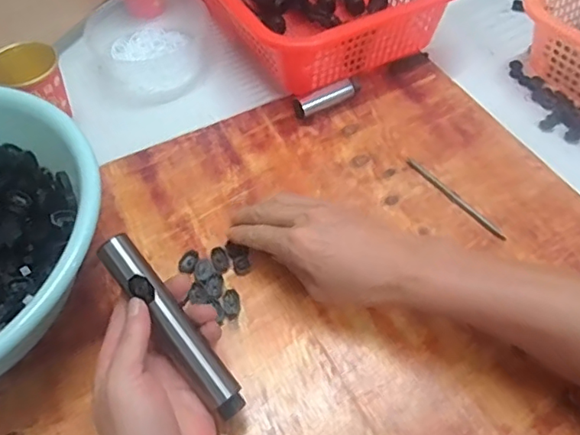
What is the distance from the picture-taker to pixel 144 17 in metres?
0.691

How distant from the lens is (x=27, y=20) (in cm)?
60.1

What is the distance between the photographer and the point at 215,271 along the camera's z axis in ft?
1.556

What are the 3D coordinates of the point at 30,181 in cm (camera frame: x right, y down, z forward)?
(-23.7, -3.3, 48.7)

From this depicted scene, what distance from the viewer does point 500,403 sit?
0.417m

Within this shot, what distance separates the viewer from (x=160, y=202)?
52.1 centimetres

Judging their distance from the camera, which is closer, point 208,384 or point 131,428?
point 131,428

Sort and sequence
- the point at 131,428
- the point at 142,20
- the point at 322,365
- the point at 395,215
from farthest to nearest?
1. the point at 142,20
2. the point at 395,215
3. the point at 322,365
4. the point at 131,428

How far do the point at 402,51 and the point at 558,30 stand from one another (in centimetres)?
15.6

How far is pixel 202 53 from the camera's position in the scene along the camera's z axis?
2.170 feet

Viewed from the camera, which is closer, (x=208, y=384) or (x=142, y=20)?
(x=208, y=384)

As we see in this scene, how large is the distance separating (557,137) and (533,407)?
302 mm

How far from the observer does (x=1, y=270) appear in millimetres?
450

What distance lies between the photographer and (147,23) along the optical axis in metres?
0.688

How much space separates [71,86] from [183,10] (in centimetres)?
18.2

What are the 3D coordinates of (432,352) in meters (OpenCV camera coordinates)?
(0.110, 0.103, 0.439)

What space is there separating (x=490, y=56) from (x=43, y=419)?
0.607 metres

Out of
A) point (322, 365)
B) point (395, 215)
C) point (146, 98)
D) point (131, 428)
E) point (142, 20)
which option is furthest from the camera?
point (142, 20)

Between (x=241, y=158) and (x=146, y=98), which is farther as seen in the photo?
(x=146, y=98)

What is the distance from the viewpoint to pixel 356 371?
1.406 feet

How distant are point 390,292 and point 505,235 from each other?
0.507 feet

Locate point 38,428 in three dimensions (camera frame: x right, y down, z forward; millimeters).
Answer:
(-185, 154, 402)
